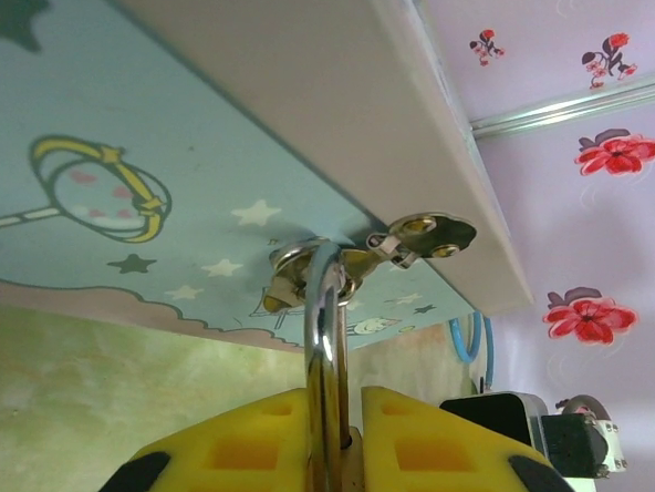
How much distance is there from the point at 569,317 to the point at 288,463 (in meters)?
0.704

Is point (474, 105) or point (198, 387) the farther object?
point (474, 105)

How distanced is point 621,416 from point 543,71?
20.69 inches

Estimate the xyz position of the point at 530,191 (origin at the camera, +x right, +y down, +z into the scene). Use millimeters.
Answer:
(352, -95, 747)

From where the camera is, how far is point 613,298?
2.081 feet

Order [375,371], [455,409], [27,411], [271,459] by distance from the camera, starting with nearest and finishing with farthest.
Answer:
[271,459] → [27,411] → [455,409] → [375,371]

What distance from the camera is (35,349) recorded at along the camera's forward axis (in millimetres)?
100

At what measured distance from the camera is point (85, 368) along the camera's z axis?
109 millimetres

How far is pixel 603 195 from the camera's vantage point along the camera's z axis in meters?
0.688

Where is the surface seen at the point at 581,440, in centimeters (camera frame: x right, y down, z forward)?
(9.9, 7.6, 16.7)

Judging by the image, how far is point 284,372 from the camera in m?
0.183

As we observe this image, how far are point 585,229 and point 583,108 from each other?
0.219m

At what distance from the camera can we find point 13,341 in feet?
0.315

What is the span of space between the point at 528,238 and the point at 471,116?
24.8 centimetres

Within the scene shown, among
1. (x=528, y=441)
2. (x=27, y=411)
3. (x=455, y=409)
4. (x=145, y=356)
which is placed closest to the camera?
(x=27, y=411)

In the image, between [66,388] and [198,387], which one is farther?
[198,387]

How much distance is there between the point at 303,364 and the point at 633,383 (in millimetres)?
598

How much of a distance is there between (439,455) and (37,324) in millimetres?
93

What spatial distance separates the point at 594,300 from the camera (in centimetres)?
64.5

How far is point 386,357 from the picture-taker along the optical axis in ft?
0.926

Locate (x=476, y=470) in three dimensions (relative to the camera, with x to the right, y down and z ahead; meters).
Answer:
(0.021, 0.032, 0.061)

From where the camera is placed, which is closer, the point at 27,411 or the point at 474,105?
the point at 27,411

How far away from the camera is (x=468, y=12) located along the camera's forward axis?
0.600 m
